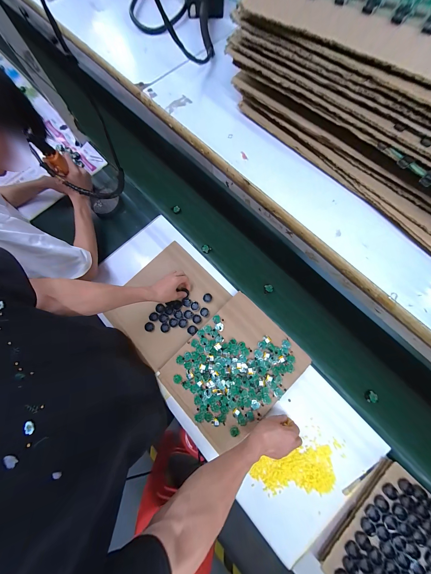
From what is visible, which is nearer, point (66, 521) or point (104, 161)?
point (66, 521)

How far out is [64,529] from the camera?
0.172 metres

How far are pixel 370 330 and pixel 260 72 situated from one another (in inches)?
28.00

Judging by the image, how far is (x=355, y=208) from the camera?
0.225m

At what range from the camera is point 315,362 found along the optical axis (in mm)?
596

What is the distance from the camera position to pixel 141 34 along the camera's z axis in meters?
0.312

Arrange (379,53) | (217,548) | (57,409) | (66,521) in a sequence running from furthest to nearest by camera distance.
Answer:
(217,548) → (57,409) → (66,521) → (379,53)

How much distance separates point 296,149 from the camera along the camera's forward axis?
245 mm

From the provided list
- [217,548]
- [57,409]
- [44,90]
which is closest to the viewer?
[57,409]

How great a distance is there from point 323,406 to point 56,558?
0.616m

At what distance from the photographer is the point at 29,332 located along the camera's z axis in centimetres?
26.8

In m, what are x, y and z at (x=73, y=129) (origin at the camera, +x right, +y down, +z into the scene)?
(-0.540, -0.600, 0.741)

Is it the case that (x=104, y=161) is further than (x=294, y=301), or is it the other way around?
(x=104, y=161)

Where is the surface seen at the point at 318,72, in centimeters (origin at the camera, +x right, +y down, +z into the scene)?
(9.2, -19.3, 17.5)

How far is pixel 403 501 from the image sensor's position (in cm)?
47.0

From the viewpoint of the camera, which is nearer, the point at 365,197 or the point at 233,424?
the point at 365,197

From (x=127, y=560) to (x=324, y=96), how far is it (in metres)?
0.523

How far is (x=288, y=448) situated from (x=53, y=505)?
0.468 meters

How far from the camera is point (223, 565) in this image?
0.999 metres

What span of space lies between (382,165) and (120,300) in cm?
51.8

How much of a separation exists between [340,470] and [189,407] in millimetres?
438

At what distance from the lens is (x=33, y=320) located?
0.286 m

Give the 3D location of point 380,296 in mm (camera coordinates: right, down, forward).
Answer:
(175, 11, 207)
